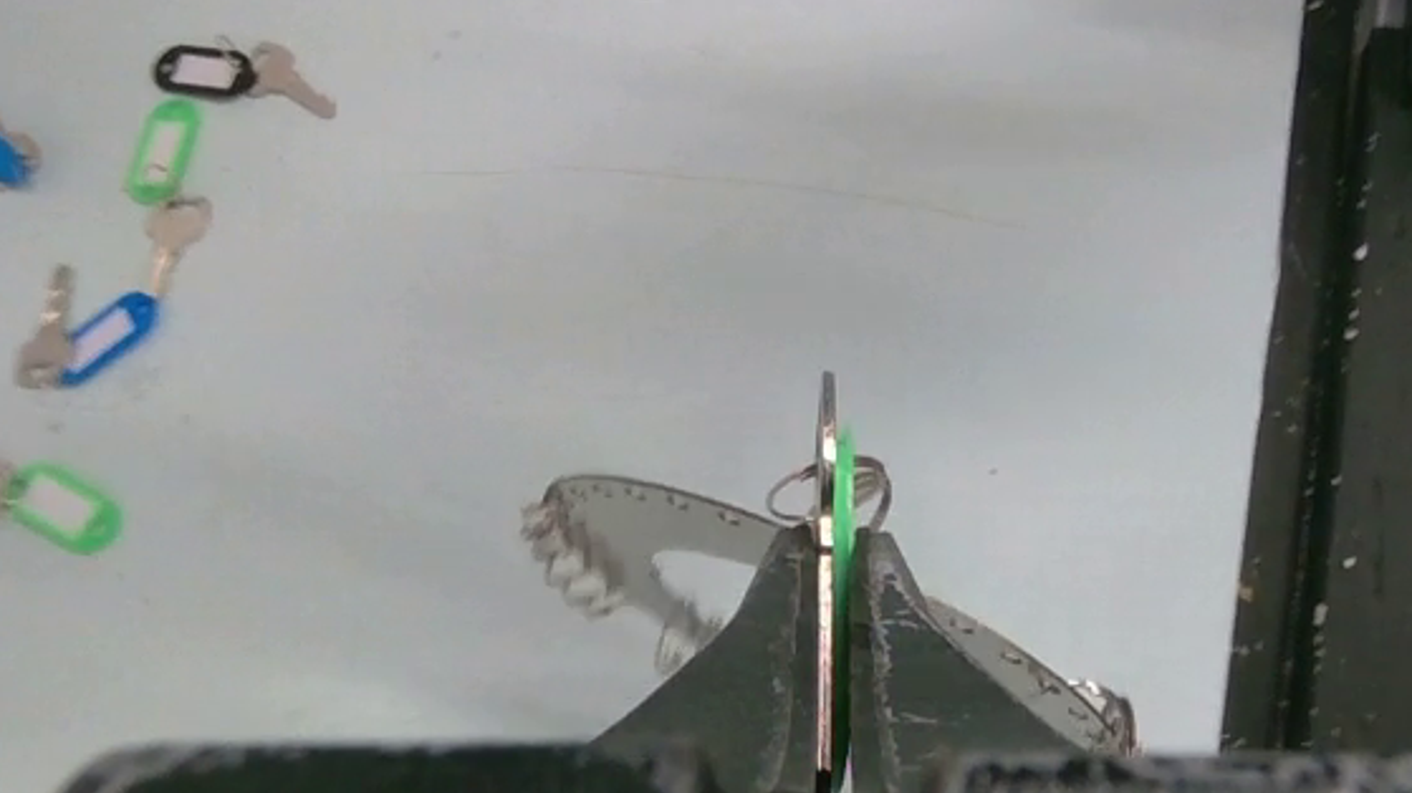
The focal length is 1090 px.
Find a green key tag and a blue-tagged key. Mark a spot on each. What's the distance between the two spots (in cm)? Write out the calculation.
Green key tag: pixel (61, 503), depth: about 41.5 cm
Blue-tagged key: pixel (112, 332), depth: about 43.3 cm
Offset in the image plane: about 6.8 cm
Depth offset = 43.3 - 41.5 = 1.8 cm
Straight-line distance = sqrt(offset in the image plane^2 + depth offset^2) = sqrt(6.8^2 + 1.8^2) = 7.0 cm
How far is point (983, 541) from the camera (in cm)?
38.5
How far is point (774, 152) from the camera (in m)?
0.434
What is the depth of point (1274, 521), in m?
0.380
